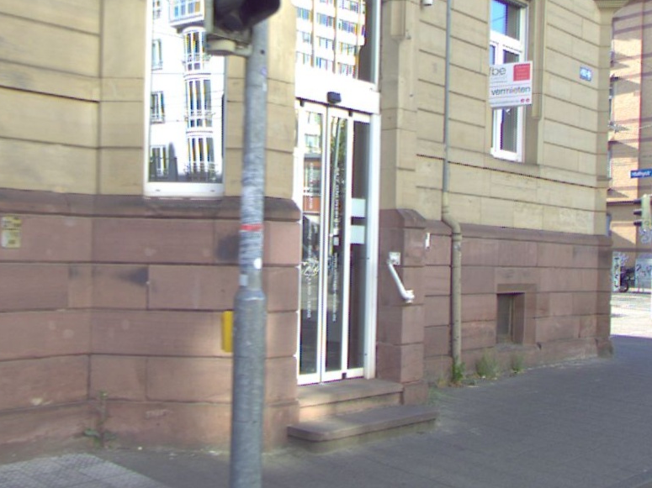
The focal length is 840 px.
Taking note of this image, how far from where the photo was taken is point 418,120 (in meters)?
7.47

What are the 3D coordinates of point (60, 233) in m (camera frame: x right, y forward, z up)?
(-1.83, 5.56, 0.07)

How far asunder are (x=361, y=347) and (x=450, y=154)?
3.00 meters

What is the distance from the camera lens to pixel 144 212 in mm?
5831

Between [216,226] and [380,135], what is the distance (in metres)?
2.07

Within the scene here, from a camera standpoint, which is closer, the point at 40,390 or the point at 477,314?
the point at 40,390

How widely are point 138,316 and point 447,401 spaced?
12.0ft

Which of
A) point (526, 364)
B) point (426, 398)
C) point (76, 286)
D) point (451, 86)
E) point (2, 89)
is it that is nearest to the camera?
point (2, 89)

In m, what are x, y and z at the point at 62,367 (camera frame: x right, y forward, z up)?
(-1.82, 5.58, -0.83)

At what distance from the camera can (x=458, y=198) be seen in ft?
32.5

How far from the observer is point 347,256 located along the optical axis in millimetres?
7131

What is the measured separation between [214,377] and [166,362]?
1.15ft

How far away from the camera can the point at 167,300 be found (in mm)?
5840

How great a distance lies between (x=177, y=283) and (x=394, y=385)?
221 centimetres

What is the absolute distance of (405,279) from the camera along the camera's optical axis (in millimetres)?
7234

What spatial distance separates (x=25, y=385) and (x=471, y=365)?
19.3ft

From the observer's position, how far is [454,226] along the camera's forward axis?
9.58 metres

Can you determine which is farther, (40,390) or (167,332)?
(167,332)

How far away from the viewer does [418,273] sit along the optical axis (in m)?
7.33

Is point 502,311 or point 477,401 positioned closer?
point 477,401

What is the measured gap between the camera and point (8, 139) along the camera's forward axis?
5.34m

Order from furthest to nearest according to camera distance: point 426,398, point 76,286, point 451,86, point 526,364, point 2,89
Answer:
point 526,364, point 451,86, point 426,398, point 76,286, point 2,89

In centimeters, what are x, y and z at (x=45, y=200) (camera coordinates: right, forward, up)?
(-194, 555, 30)
